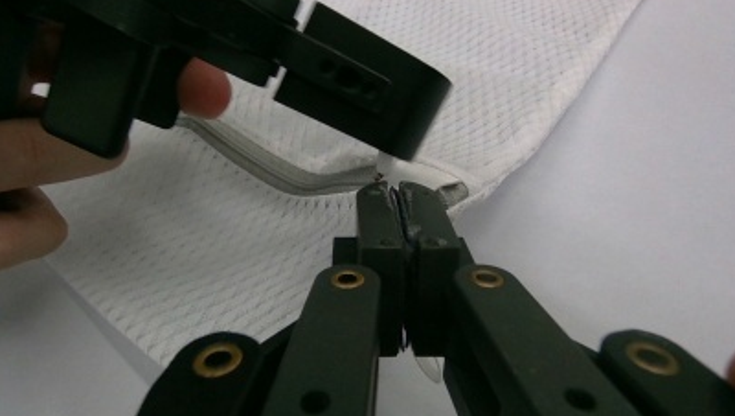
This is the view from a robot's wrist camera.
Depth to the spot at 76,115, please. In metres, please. 0.097 m.
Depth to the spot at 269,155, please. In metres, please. 0.184 m.
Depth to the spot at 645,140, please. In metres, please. 0.188 m.
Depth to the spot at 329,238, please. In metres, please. 0.157 m.
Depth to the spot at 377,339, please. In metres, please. 0.062 m.
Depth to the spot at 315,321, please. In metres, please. 0.062 m.
